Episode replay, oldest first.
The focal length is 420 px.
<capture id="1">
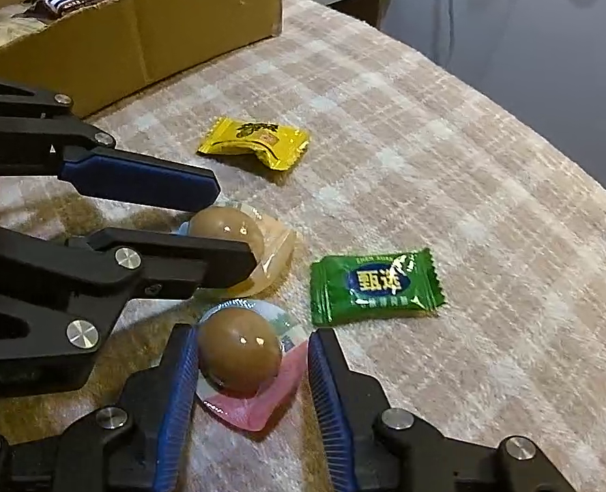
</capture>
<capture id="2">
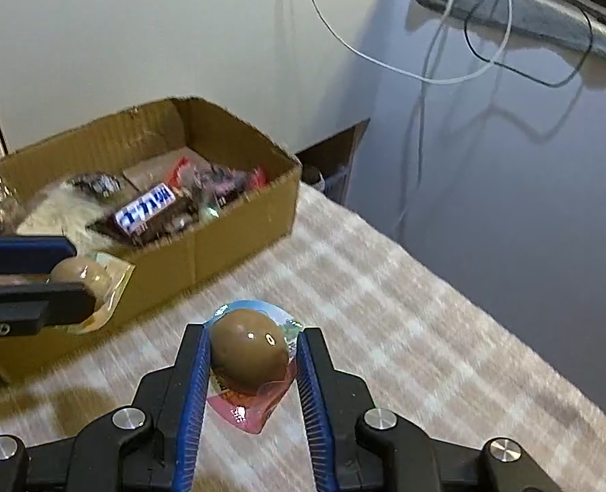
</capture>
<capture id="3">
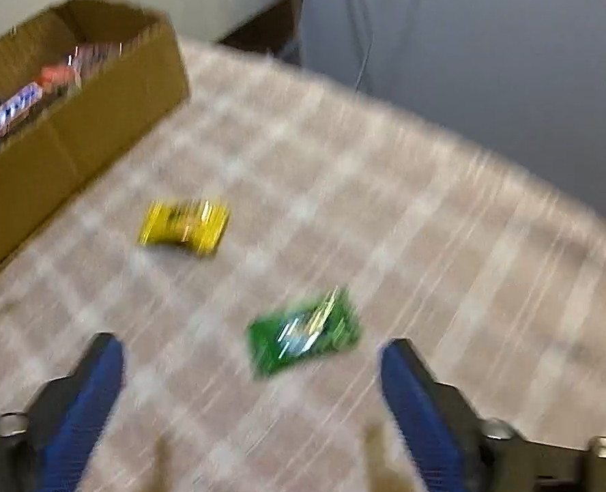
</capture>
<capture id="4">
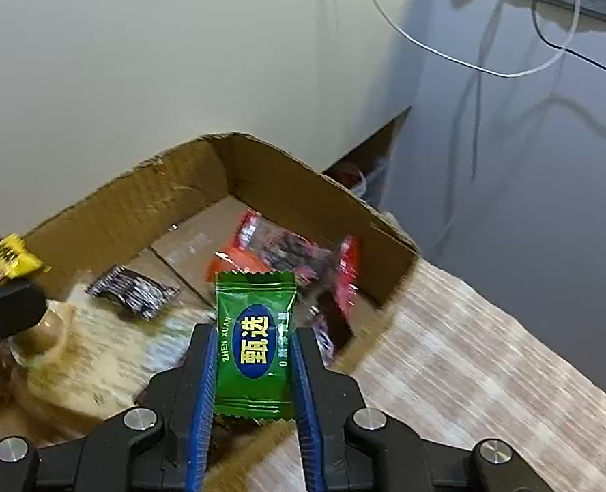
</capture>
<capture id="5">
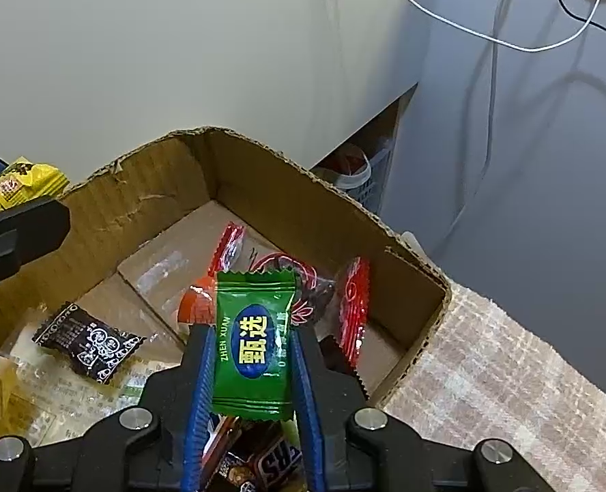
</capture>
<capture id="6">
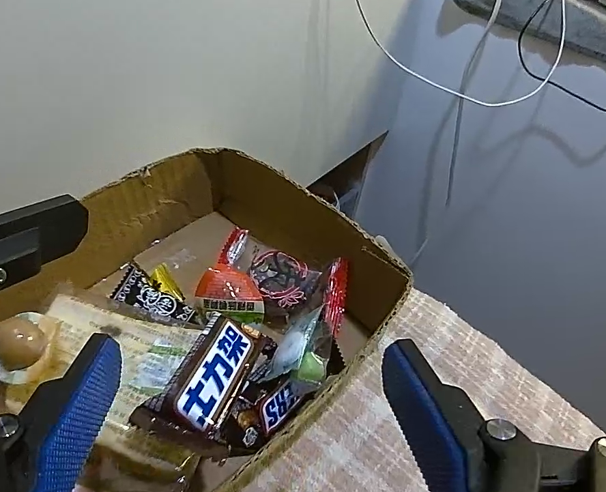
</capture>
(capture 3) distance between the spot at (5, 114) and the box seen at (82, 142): 2.1 inches
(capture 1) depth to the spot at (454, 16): 23.2 inches
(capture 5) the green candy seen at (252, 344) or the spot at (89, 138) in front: the green candy seen at (252, 344)
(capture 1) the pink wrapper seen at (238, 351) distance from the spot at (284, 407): 1.0 inches
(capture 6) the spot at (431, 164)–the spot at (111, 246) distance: 22.5 inches
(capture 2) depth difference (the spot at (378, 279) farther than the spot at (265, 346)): 7.7 inches
